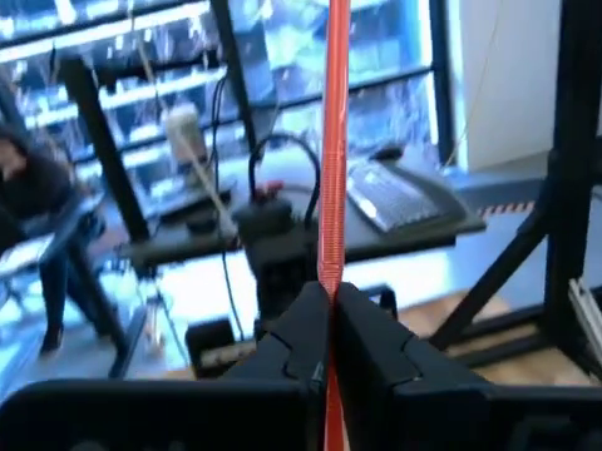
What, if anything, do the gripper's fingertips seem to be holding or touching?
They seem to be pinching a long, thin, translucent red strip or tube.

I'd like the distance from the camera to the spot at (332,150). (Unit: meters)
0.11 m or so.

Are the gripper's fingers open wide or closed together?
Closed together

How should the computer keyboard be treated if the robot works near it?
Avoid bumping or pressing its keys

